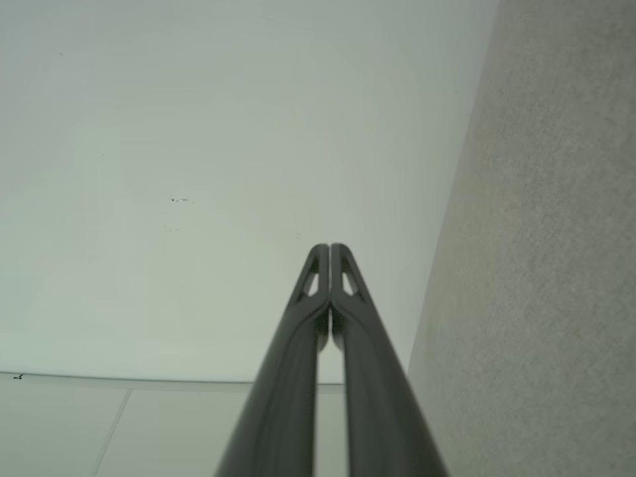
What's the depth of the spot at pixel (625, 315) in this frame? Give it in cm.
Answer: 14.5 cm.
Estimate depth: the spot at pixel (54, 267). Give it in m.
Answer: 0.776 m.
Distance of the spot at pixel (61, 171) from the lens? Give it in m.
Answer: 0.654 m.
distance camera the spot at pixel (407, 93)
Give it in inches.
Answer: 21.1 in.
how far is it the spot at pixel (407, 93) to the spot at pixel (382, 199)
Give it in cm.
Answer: 20.6 cm.
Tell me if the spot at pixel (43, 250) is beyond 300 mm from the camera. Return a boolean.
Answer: True
